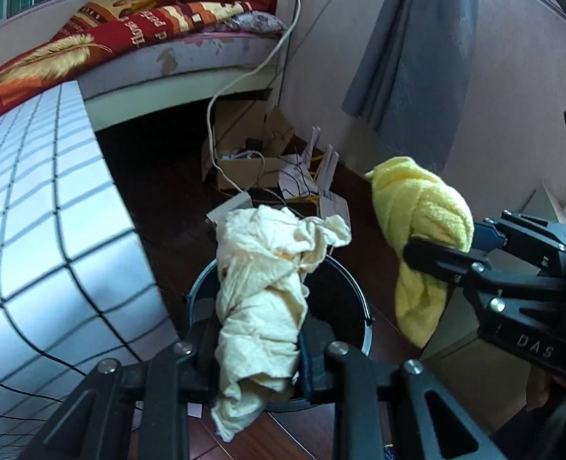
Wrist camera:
Operator: For this image, is the spot at pixel (124, 344) less than 6 cm away from the camera?
Robot: No
Operator: Depth estimate for the spot at pixel (446, 113), please. (Unit: centimetres) Number only.
Robot: 41.1
Operator: The spot at pixel (359, 343) from the spot at pixel (446, 113), distance? (Unit: centimetres) Number only.
Robot: 47.9
Operator: If I'm looking through this camera, how far away is the spot at pixel (359, 343)? (Unit: centimetres) Number only.
Robot: 29.3
